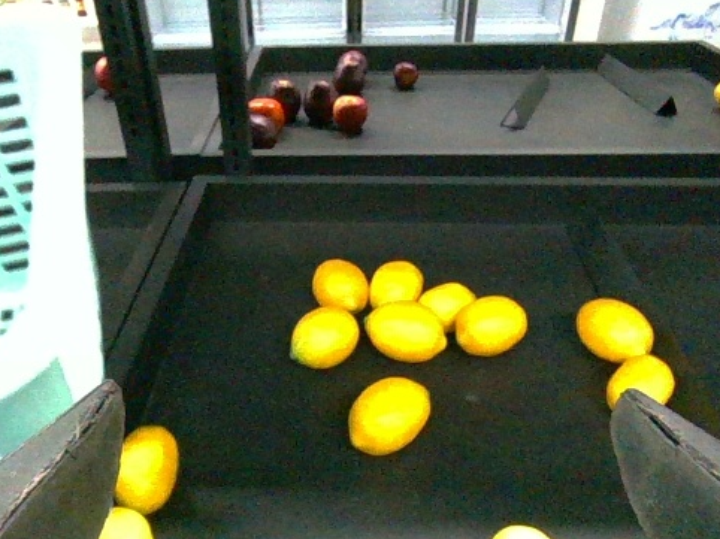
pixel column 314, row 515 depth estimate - 52.9 cm
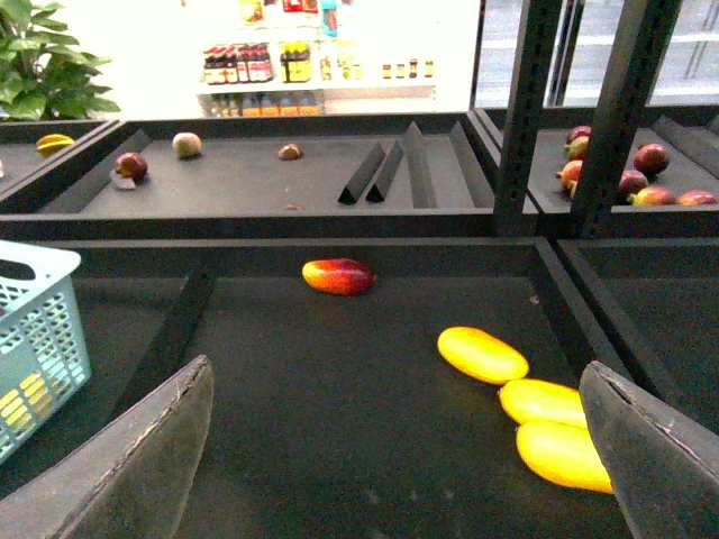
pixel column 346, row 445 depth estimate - 55.1 cm
